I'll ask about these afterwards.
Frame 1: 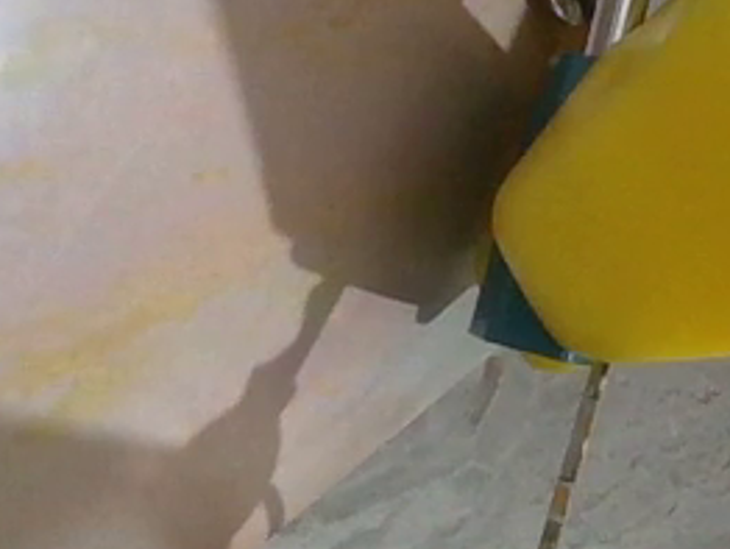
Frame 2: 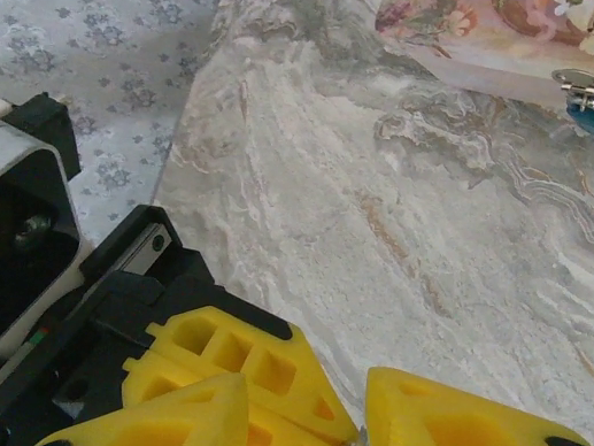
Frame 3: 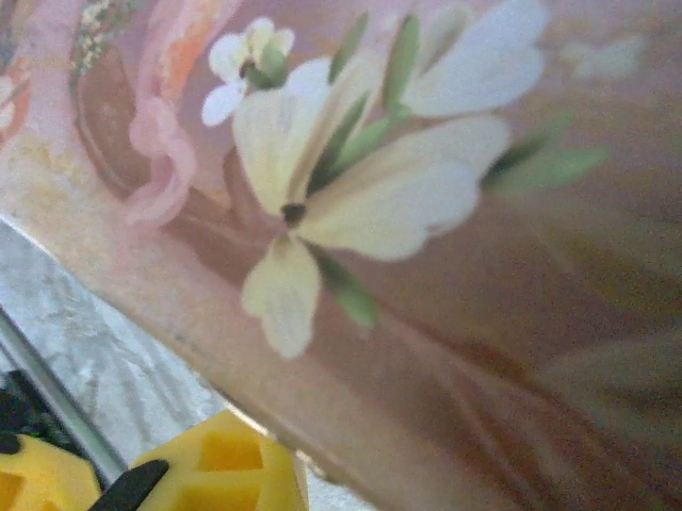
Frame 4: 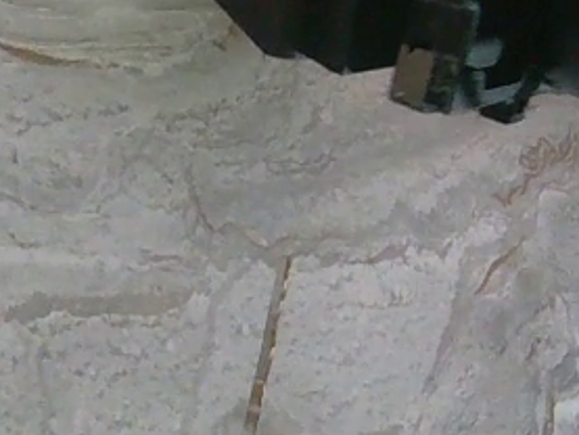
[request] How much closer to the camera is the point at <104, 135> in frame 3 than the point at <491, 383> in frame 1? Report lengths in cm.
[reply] 20.6 cm
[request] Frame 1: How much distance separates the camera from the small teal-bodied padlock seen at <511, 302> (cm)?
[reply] 9.7 cm
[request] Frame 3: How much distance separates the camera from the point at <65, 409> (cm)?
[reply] 35.2 cm
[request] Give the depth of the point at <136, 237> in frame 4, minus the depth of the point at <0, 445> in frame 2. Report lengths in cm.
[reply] 7.5 cm
